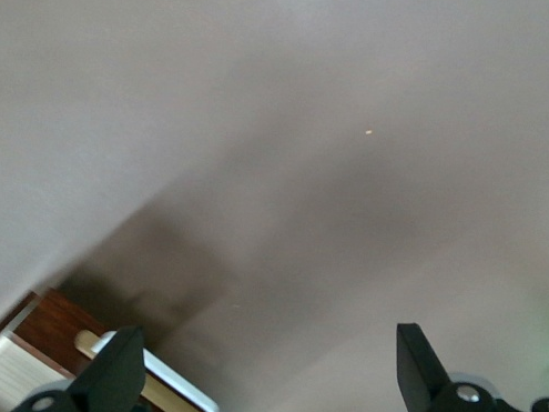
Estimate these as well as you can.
jaw alignment to the white handle - 12.5 centimetres left / 21.8 centimetres down.
approach-axis distance from the fingertips to the white handle - 30.7 centimetres.
